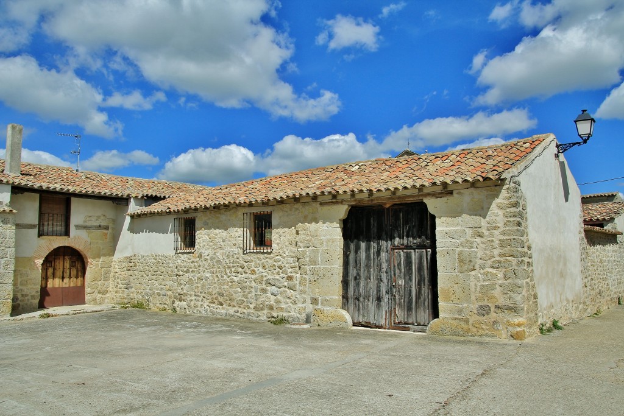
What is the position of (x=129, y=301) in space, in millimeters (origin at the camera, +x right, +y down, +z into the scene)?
(-5725, 2924, 14086)

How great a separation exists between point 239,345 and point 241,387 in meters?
2.68

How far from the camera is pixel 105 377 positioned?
555 centimetres

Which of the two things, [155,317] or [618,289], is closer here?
[155,317]

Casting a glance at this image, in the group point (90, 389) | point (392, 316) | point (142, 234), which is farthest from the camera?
point (142, 234)

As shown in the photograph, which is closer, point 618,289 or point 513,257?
point 513,257

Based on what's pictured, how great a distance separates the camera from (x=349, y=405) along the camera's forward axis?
169 inches

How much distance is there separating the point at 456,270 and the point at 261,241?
485cm

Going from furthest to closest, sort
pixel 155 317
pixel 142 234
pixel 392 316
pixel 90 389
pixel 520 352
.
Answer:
pixel 142 234
pixel 155 317
pixel 392 316
pixel 520 352
pixel 90 389

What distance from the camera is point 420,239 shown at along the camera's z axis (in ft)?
28.1

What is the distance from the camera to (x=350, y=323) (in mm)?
9148

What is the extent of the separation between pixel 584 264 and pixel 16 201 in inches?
603

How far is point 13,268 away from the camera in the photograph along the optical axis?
11930 mm

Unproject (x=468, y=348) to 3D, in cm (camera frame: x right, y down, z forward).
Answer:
(239, 214, 683)

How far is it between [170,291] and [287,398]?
9.06 metres

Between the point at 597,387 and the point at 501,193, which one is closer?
the point at 597,387

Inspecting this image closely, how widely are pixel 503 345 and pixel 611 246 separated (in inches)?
375

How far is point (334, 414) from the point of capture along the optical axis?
13.3 ft

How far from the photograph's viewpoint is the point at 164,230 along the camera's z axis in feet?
44.0

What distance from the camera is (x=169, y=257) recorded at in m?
13.0

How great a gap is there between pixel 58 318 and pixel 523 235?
11601 mm

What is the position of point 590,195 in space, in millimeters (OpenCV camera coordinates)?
(12941, -567, 20891)

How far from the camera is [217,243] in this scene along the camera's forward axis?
11.6m
